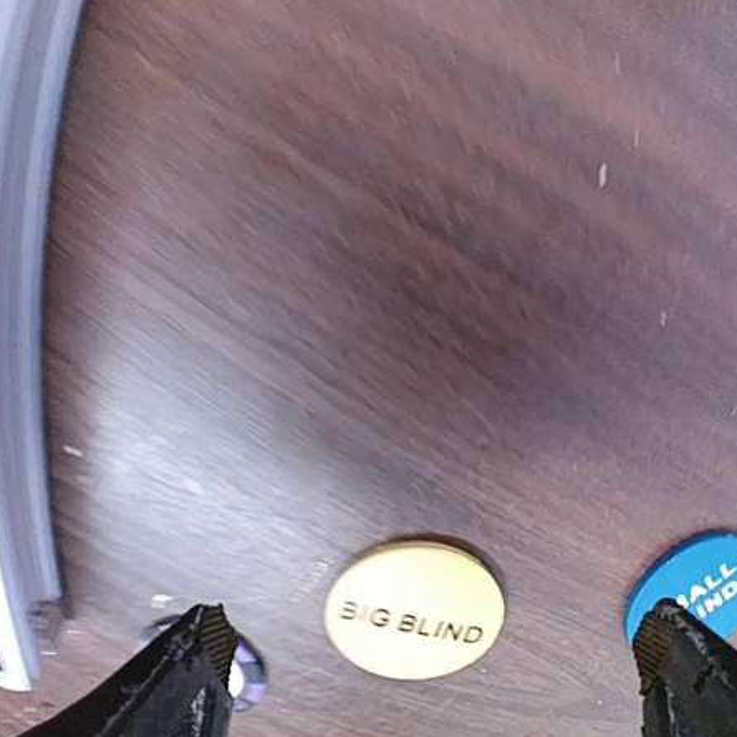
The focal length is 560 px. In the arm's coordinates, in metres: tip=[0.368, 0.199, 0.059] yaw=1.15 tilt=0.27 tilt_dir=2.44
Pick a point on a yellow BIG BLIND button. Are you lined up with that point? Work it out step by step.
Yellow BIG BLIND button: pixel (414, 611)
Spot straight below the gripper: (420, 530)
Error right in the image ~ -0.002 m
Error up in the image ~ -0.025 m
Image right, in the arm's axes = (cos(yaw), sin(yaw)) = (cos(1.15), sin(1.15)) = (0.408, 0.913)
Image up, in the arm's axes = (-sin(yaw), cos(yaw)) = (-0.913, 0.408)
Move = error right * image right + error up * image up = -0.002 * (0.408, 0.913) + (-0.025) * (-0.913, 0.408) = (0.022, -0.012) m
New position = tip + move = (0.368, 0.199) + (0.022, -0.012) = (0.390, 0.187) m
Length of the move = sqrt(0.022**2 + (-0.012)**2) = 0.025 m
Lined up (within 0.02 m)? 0.025 >= 0.02, so no
